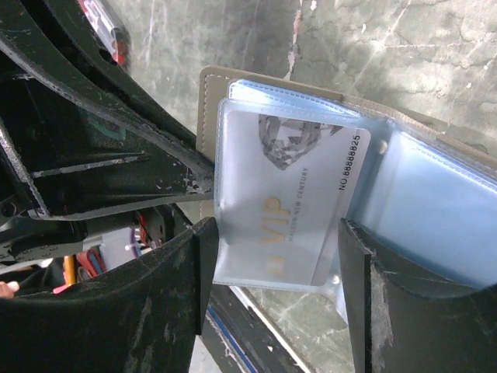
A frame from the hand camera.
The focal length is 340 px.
Check whether the VIP credit card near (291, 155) sits less than 0.017 meters away from the jaw tips. (yes/no)
no
